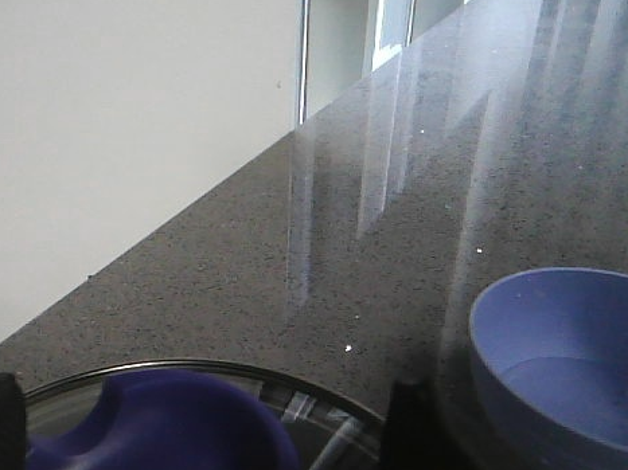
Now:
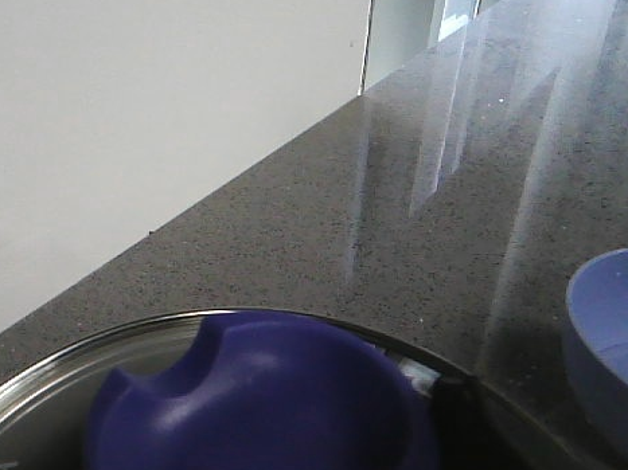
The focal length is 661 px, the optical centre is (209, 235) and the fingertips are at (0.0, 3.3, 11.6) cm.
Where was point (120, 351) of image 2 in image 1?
[46, 409]
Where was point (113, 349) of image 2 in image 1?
[41, 408]
